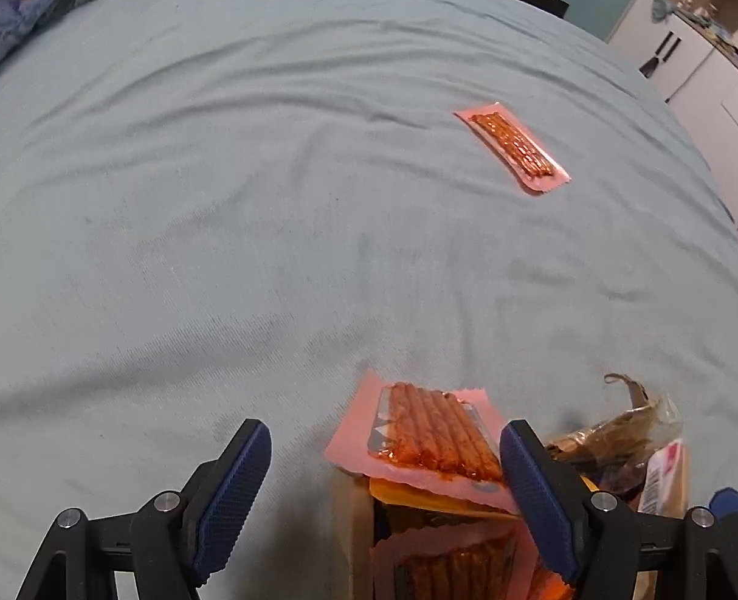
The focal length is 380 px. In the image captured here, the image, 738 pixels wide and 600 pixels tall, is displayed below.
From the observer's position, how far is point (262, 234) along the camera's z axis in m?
0.216

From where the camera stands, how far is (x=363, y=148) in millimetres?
262

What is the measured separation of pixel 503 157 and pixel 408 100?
0.098 meters

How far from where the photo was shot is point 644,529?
0.055 m

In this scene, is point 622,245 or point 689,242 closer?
point 622,245

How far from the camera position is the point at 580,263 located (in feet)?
0.842

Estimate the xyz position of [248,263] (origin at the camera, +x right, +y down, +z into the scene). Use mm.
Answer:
(-68, -21, 206)

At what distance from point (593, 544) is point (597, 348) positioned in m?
0.207

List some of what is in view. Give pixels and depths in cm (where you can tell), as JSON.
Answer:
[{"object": "brown wrapper", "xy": [622, 427]}, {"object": "light blue bed sheet", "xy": [209, 214], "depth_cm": 21.6}]

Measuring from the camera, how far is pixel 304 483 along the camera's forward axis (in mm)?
161

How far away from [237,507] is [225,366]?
0.348ft

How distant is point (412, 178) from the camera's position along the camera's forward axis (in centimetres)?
25.7

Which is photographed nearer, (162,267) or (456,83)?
(162,267)

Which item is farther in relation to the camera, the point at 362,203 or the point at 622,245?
the point at 622,245

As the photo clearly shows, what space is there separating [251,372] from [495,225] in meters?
0.188

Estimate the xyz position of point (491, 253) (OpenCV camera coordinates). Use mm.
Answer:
(82, -32, 242)

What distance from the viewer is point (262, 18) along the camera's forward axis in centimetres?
34.5

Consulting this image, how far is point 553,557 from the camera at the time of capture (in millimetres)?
61
